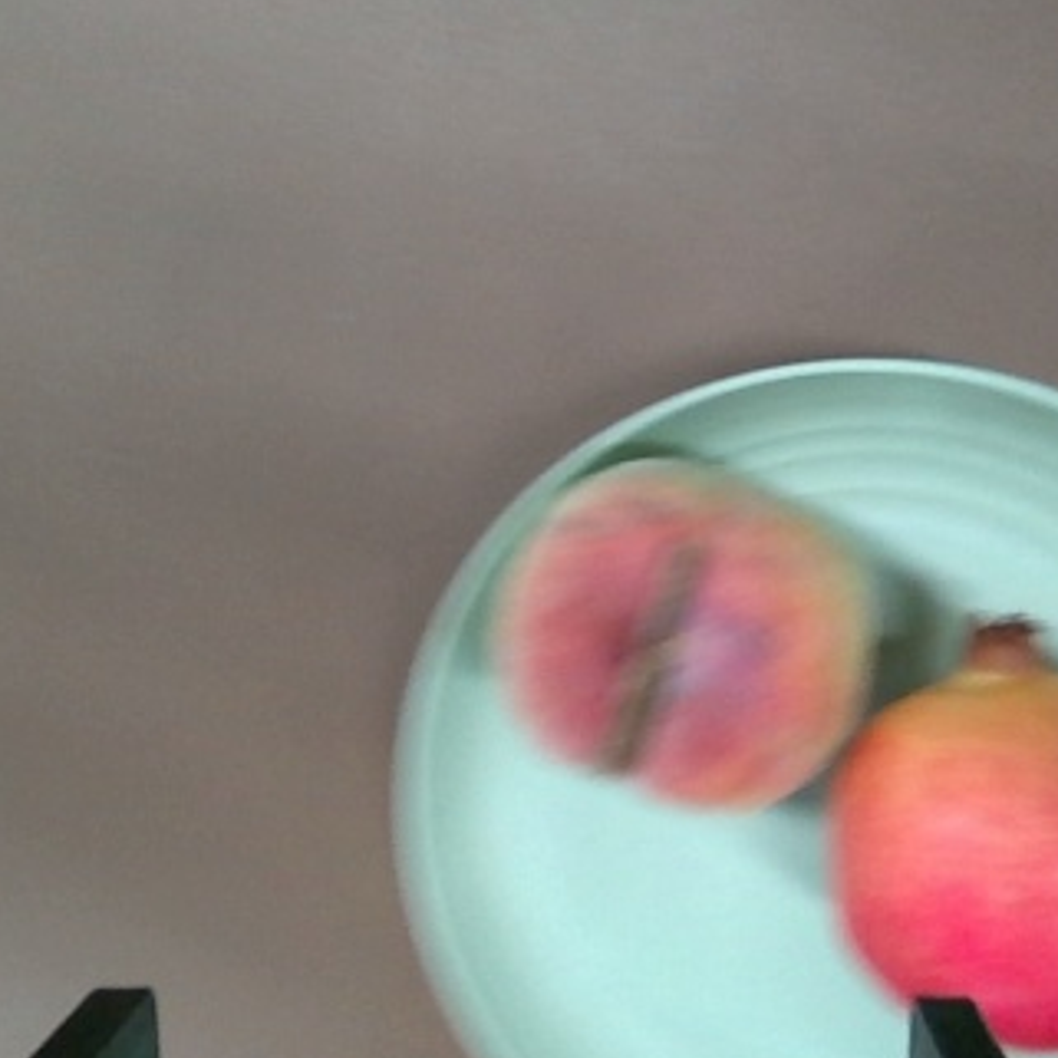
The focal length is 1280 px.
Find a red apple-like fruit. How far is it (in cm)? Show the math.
Position in the image: (680, 617)
Endpoints: (523, 554), (856, 720)
Size in pixels = sqrt((856 - 523)^2 + (720 - 554)^2) = 372 px
Physical size ≈ 7.5 cm
Distance = focal length * physical size / size in pixels = 1280 * 7.5 / 372 = 25.8 cm
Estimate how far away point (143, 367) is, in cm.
35.3
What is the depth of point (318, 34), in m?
0.324
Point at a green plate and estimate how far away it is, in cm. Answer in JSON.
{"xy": [654, 990], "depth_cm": 32.8}
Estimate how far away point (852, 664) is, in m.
0.250
